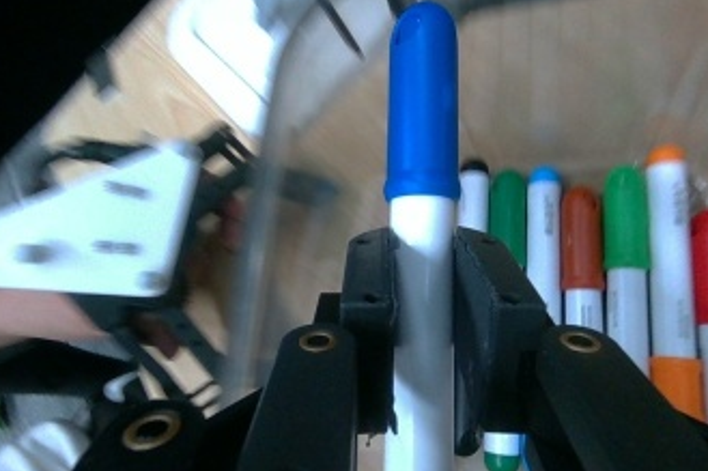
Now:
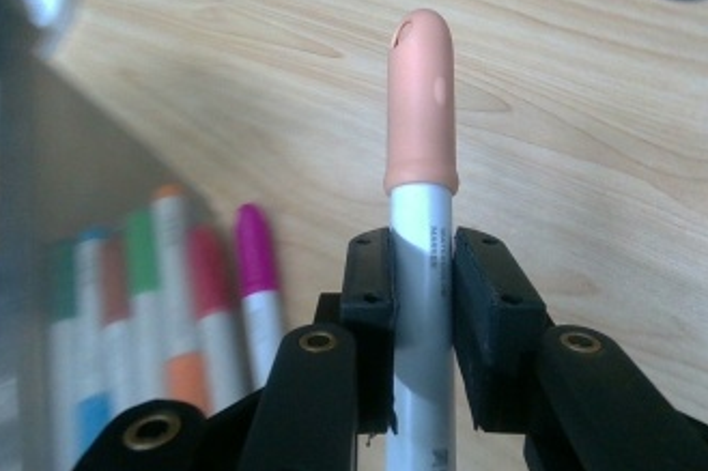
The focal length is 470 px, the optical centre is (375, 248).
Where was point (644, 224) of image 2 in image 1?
out of view
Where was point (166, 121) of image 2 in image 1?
[637, 58]
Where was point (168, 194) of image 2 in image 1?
[674, 158]
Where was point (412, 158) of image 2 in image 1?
moved
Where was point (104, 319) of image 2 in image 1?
[565, 278]
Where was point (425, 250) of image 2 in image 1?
moved
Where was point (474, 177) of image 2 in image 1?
out of view
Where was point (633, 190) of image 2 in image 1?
out of view
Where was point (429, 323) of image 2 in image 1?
moved
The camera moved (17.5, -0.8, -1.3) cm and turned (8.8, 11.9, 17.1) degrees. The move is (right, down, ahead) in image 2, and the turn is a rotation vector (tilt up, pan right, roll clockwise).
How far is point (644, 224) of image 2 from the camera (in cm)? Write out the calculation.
Match in image 1: out of view, so can't triangulate
Estimated depth ≈ 18.9 cm
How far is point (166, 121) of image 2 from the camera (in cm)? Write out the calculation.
Match in image 1: (637, 58)
Lens distortion: small
Without the rotation = (637, 58) rotated by (-8.8, -11.9, -17.1) degrees = (465, 102)
Shift in x = 465 − 166 = 299 px
Pixels from centre = 465 − 375 = 90 px
Depth = (focal length × move right − pixels from centre × move ahead) / shift = (470 × 17.5 − 90 × (-1.3)) / 299 = (8225 − (-117)) / 299 = 8342 / 299 = 27.9 cm
